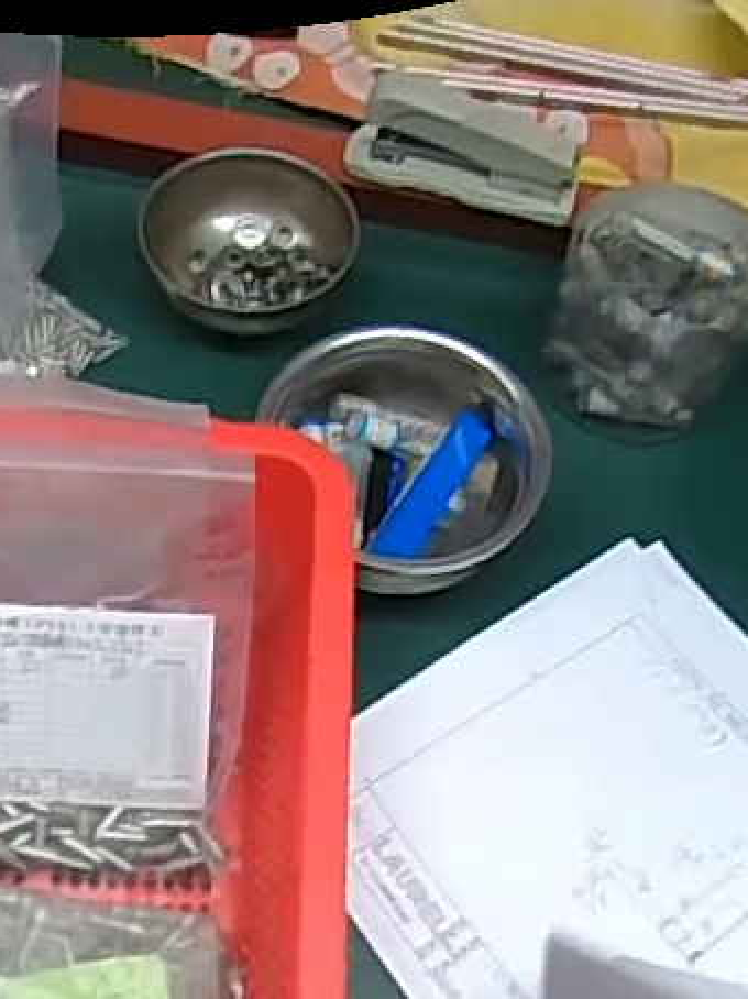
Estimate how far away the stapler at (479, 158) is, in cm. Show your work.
Endpoints: (350, 135), (577, 191)
Physical size: about 12.6 cm
Size in pixels = sqrt((577 - 350)^2 + (191 - 135)^2) = 234 px
Focal length: about 1290 px
Depth = focal length * physical size / size in pixels = 1290 * 12.6 / 234 = 69.5 cm
